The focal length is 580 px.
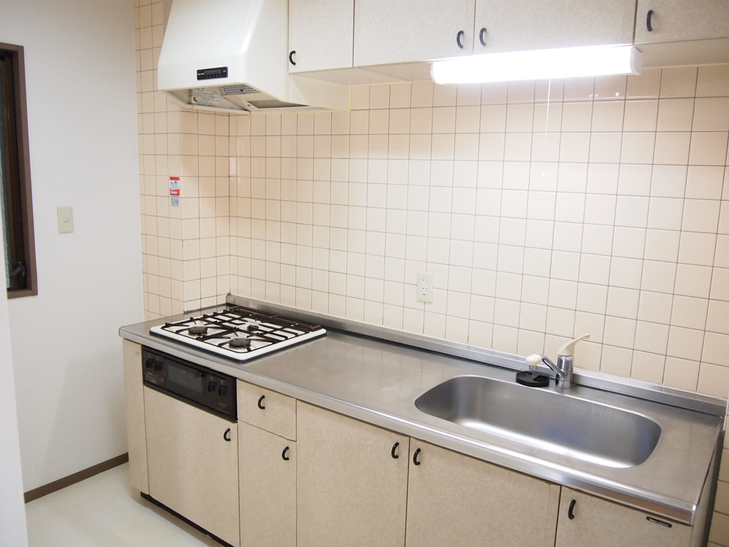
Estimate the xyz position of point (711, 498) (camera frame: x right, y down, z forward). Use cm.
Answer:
(108, 70, 181)

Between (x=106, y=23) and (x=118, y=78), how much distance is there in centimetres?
26

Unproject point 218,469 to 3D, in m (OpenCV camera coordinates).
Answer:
(-0.61, 0.82, 2.42)

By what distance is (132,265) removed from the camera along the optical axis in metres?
3.12

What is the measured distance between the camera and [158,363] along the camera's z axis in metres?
2.54

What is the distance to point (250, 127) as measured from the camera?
2930mm

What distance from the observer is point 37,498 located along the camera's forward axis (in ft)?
9.56

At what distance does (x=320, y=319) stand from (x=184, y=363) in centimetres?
67

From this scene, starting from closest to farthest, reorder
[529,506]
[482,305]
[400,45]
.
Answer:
[529,506]
[400,45]
[482,305]

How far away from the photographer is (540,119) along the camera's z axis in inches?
81.2

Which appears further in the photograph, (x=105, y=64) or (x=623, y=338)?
(x=105, y=64)

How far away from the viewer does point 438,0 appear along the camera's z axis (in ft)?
5.93

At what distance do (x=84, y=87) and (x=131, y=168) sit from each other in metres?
0.44

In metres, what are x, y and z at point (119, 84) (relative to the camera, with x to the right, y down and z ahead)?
(-1.25, -0.96, 2.95)

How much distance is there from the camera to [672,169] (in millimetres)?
1854

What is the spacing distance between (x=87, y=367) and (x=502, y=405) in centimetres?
214

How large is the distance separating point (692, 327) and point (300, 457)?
1397mm

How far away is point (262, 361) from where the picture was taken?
89.7 inches

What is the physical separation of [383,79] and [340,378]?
1183 millimetres

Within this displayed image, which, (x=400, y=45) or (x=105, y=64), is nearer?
(x=400, y=45)

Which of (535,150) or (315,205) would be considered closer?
(535,150)

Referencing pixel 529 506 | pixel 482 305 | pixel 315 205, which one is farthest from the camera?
pixel 315 205

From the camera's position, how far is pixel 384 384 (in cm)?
206
